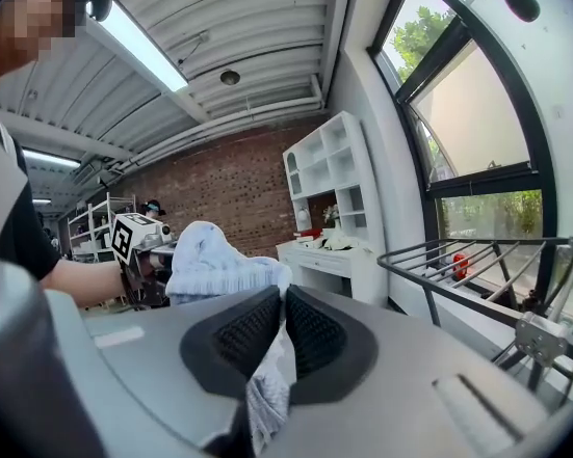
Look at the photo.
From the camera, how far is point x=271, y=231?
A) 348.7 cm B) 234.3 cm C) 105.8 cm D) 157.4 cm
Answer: B) 234.3 cm
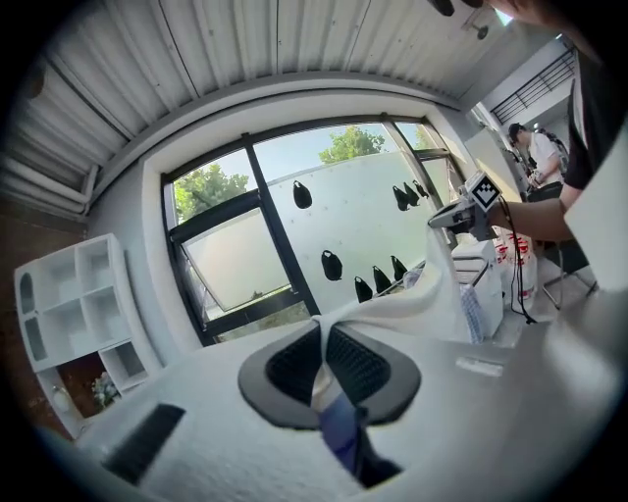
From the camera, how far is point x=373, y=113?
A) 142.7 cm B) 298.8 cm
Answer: A) 142.7 cm
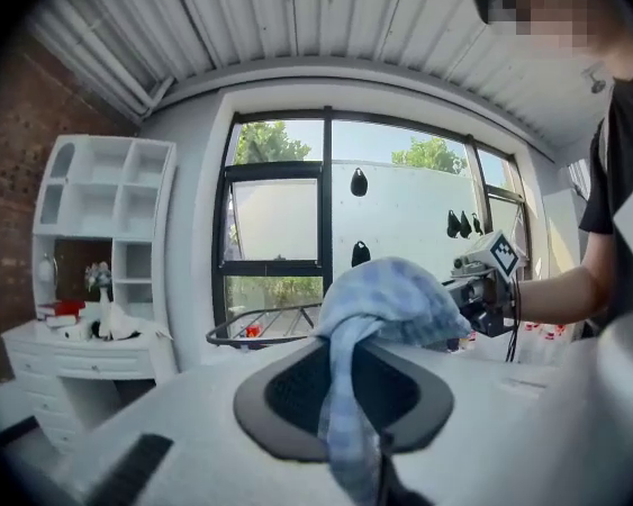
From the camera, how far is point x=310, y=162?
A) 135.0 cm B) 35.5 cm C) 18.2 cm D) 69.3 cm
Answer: A) 135.0 cm
